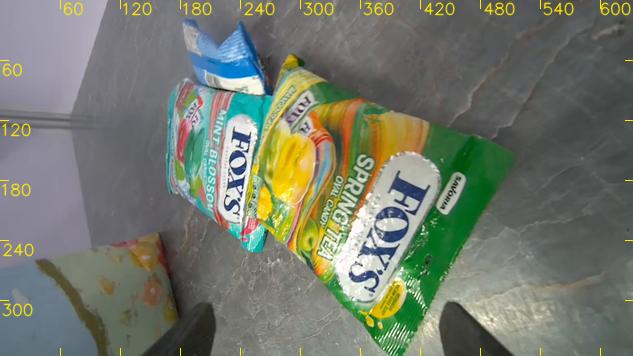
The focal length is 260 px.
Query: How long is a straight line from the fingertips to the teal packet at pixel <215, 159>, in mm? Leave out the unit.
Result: 197
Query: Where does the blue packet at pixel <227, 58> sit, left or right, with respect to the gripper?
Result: left
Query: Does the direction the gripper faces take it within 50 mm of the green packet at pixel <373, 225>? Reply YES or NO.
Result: YES
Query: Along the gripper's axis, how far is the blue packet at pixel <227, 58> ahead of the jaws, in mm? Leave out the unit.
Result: 172
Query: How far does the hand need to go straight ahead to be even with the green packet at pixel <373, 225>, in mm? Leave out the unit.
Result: 66
